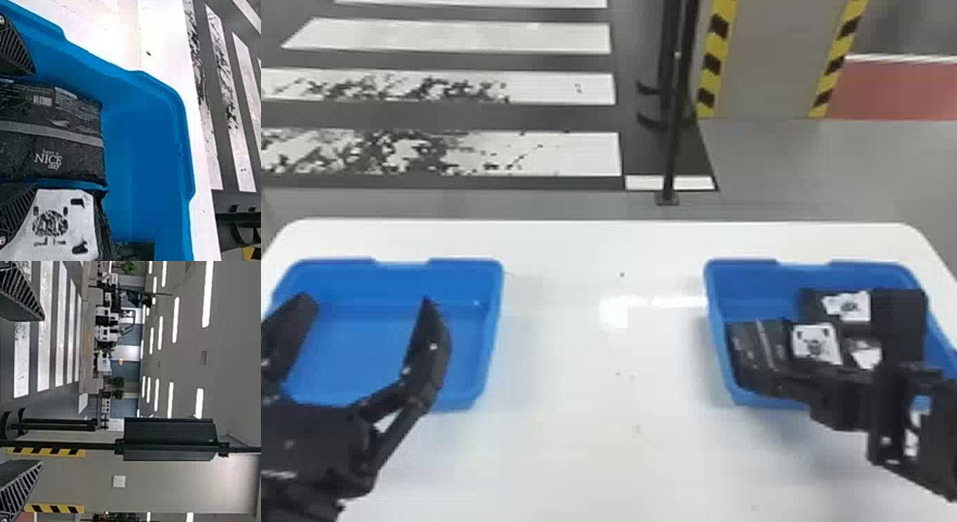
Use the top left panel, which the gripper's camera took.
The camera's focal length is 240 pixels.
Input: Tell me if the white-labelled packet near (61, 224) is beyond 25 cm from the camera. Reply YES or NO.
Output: NO
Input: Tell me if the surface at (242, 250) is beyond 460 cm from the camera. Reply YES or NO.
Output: NO
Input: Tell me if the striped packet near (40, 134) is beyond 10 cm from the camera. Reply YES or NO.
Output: YES
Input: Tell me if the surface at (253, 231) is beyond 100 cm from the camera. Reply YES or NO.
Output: YES
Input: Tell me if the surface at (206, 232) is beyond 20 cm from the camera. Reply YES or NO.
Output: YES
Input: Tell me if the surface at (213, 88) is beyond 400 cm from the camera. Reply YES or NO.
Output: NO
